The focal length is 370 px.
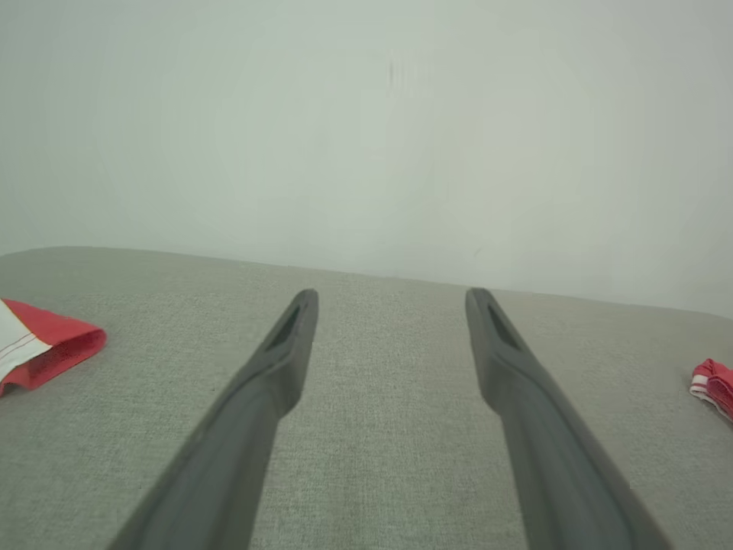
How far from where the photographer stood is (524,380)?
7.3 cm

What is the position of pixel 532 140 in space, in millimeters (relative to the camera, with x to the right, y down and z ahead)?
(252, -204, 553)

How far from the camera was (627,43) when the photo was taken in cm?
50.4

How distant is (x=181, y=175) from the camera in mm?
546

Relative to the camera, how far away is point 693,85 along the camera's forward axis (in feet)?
1.739

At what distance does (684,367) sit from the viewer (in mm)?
355

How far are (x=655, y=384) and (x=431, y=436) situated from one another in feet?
0.790

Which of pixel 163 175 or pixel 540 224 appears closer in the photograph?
pixel 163 175

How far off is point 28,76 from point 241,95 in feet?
0.897

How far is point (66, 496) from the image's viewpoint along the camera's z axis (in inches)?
6.95

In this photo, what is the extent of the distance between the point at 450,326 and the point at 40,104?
0.601m

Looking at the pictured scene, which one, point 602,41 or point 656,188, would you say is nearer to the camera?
point 602,41

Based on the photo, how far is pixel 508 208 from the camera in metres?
0.593

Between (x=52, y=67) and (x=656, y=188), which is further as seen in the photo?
(x=656, y=188)

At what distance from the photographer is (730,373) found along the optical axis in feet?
1.000

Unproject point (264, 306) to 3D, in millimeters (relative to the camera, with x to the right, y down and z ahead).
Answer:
(-93, 29, 344)

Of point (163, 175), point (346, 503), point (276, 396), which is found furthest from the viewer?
point (163, 175)

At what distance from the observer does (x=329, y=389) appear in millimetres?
257

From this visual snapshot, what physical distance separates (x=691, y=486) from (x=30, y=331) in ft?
1.469

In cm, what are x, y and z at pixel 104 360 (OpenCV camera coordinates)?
(-18.1, 6.0, 25.8)

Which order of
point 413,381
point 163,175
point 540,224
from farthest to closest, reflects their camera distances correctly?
point 540,224, point 163,175, point 413,381

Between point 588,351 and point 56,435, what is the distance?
0.423 meters

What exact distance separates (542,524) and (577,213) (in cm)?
65.2
